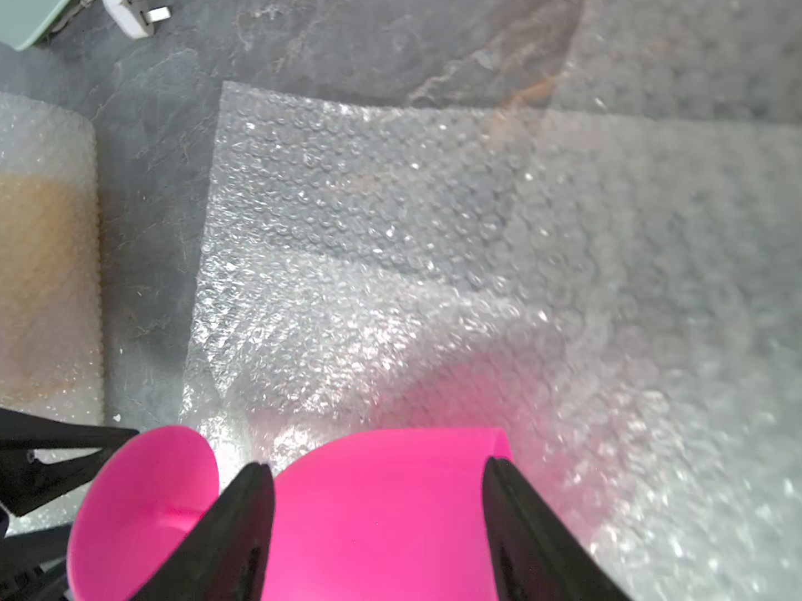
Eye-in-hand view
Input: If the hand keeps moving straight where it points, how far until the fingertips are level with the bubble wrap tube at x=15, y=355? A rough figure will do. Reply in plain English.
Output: To be level with the bubble wrap tube at x=15, y=355, the gripper must still advance 0.16 m.
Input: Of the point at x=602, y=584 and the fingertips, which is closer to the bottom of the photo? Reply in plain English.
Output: The point at x=602, y=584 is closer to the bottom edge than the fingertips.
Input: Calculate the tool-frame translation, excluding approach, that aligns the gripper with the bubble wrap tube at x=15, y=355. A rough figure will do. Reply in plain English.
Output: The in-plane displacement from the gripper axis to the bubble wrap tube at x=15, y=355 amounts to 0.27 m to the left and 0.09 m down.
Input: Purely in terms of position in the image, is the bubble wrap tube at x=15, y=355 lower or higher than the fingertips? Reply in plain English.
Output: In the image, the bubble wrap tube at x=15, y=355 appears higher than the fingertips.
